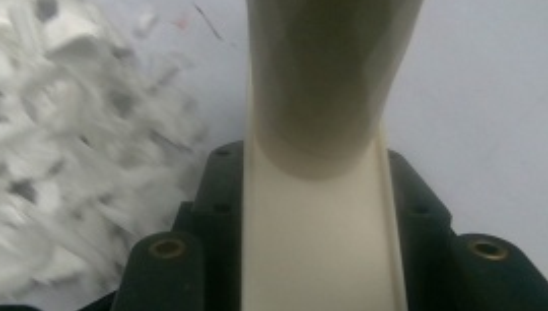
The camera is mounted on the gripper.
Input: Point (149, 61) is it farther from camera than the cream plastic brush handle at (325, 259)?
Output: yep
